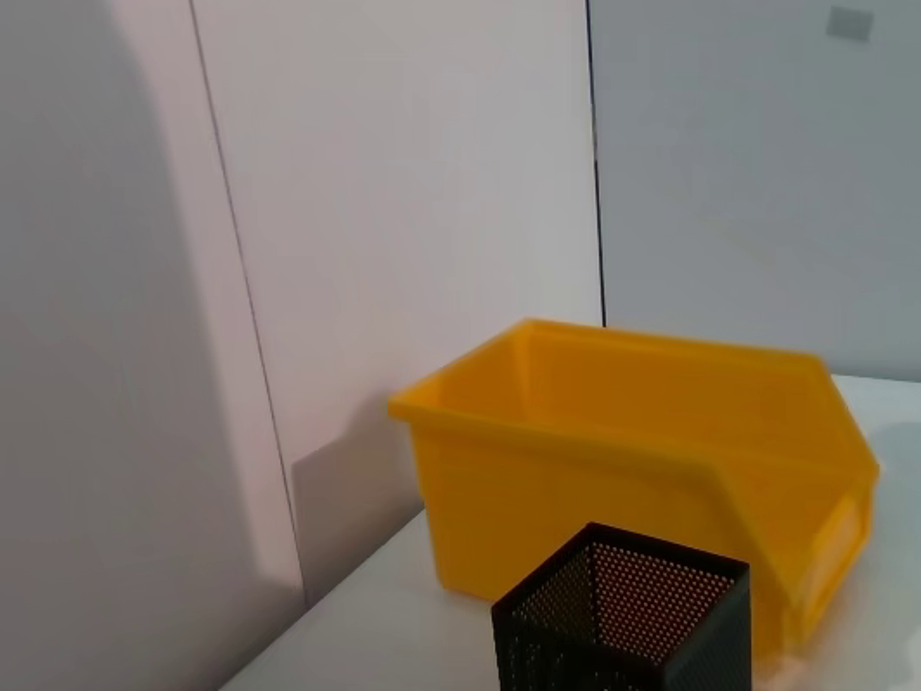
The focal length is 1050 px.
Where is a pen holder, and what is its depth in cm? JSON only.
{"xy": [617, 619], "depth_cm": 43.4}
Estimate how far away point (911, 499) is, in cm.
64.9
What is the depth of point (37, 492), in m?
0.449
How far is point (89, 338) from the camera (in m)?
0.462
